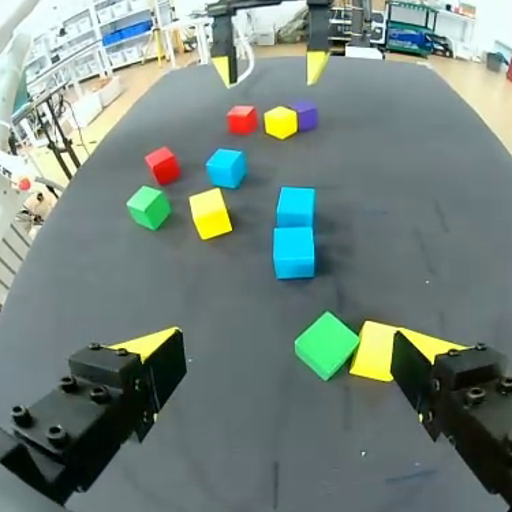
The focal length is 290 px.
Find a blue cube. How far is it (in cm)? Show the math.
Position in the image: (294, 242)
Edge pixels: (294, 228), (294, 277)
Apparent size = 277 - 228 = 49 px
Real size ~ 3.8 cm
Distance from the camera = focal length * real size / apparent size = 290 * 3.8 / 49 = 22.5 cm
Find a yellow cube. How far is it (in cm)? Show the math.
Position in the image: (209, 206)
Edge pixels: (202, 192), (217, 235)
Apparent size = sqrt((217 - 202)**2 + (235 - 192)**2) = 46 px
Real size ~ 4.1 cm
Distance from the camera = focal length * real size / apparent size = 290 * 4.1 / 46 = 25.8 cm
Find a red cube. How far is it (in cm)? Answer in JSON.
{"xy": [160, 160], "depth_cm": 29.6}
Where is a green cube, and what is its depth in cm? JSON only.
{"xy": [324, 347], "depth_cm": 16.5}
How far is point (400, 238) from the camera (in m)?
0.25
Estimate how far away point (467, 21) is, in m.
3.13
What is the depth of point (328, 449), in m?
0.14
